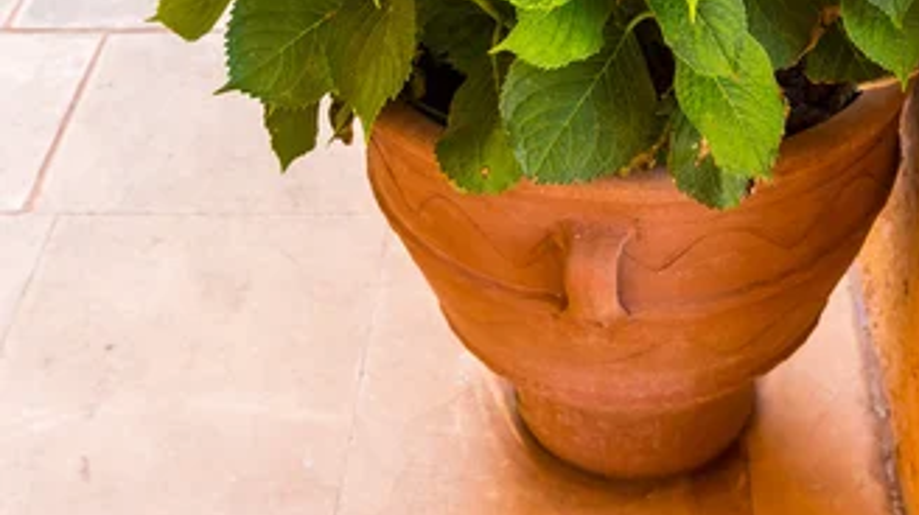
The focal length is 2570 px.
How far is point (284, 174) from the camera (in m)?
2.63
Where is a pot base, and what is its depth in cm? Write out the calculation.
Position in the image: (637, 435)
Edges: (533, 435), (738, 435)
Size in pixels = 738 - 533 = 205 px
Physical size: about 17.6 cm
Distance from the camera = focal length * physical size / size in pixels = 2570 * 17.6 / 205 = 220.6 cm
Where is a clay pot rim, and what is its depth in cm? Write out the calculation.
Position in the image: (662, 183)
Edges: (371, 144), (892, 121)
Size in pixels = sqrt((892 - 371)^2 + (144 - 121)^2) = 522 px
Physical size: about 39.3 cm
Distance from the camera = focal length * physical size / size in pixels = 2570 * 39.3 / 522 = 193.5 cm
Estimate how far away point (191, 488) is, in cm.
226.4
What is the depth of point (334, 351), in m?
2.40
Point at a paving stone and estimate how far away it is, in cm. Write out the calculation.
Position in the image: (186, 144)
Edges: (29, 37), (368, 191)
Size in pixels = sqrt((368 - 29)^2 + (191 - 37)^2) = 372 px
Physical size: about 39.2 cm
Distance from the camera = focal length * physical size / size in pixels = 2570 * 39.2 / 372 = 270.8 cm
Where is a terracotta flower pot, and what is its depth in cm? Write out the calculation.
Position in the image: (640, 284)
Edges: (444, 300), (858, 250)
Size in pixels = sqrt((858 - 444)^2 + (300 - 250)^2) = 417 px
Physical size: about 32.1 cm
Distance from the camera = focal length * physical size / size in pixels = 2570 * 32.1 / 417 = 197.8 cm
